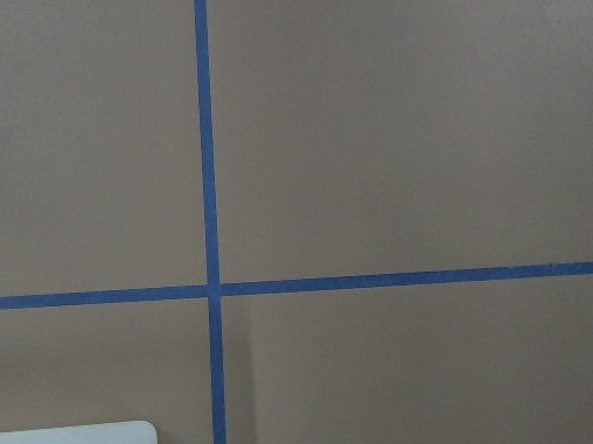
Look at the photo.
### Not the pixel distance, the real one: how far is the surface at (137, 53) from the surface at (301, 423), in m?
0.326

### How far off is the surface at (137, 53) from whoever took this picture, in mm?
446

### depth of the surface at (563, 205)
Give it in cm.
43.7

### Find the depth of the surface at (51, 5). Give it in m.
0.450

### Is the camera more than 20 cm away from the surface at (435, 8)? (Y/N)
Y

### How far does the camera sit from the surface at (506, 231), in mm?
434

